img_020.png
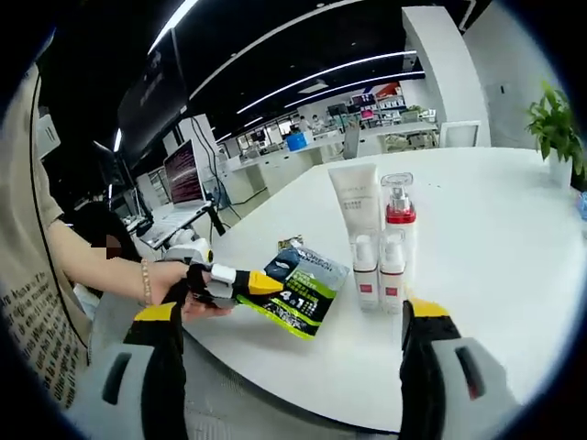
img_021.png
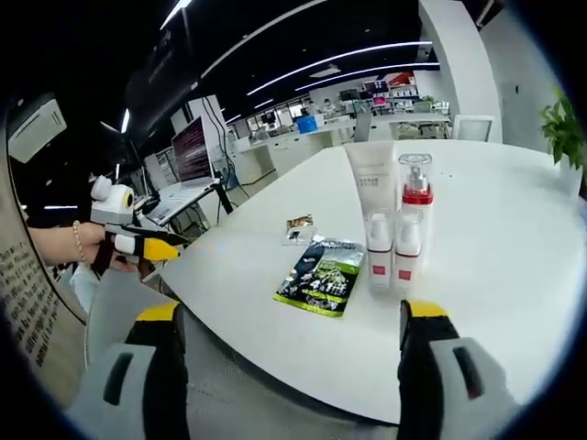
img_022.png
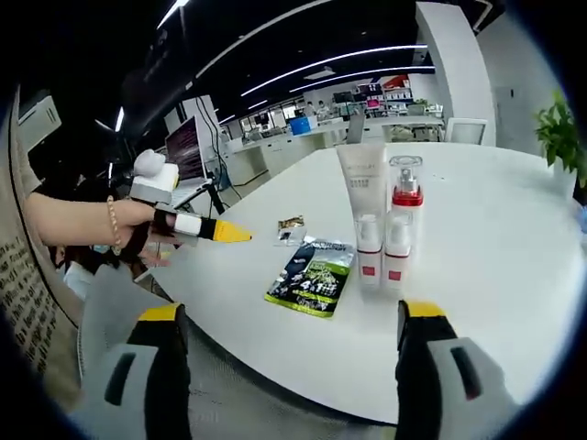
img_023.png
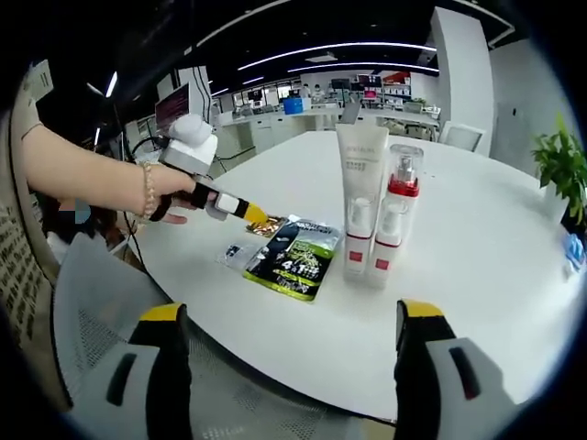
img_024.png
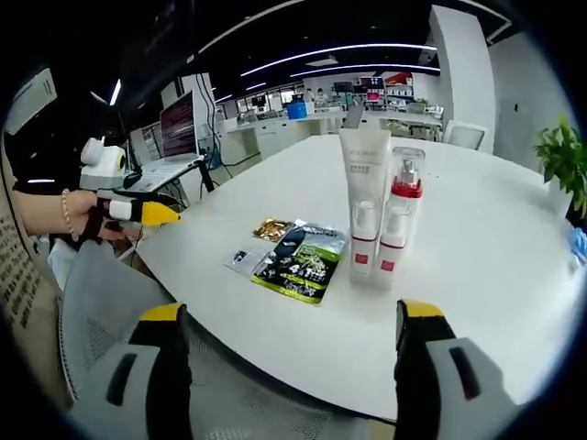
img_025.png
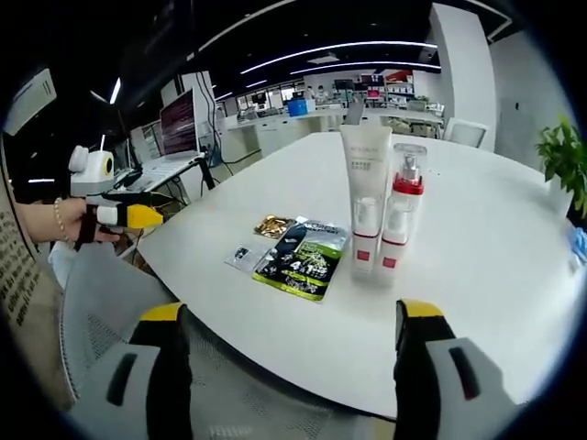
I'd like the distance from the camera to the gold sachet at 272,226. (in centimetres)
about 38 centimetres
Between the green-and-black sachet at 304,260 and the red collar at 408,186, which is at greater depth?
the green-and-black sachet
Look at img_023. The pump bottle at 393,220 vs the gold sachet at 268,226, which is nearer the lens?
the pump bottle
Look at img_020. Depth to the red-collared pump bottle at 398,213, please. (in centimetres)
about 19 centimetres
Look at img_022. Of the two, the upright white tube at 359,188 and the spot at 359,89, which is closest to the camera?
the upright white tube at 359,188
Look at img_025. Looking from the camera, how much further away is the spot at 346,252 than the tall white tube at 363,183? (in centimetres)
about 8 centimetres
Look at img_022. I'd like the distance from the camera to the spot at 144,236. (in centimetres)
about 22 centimetres
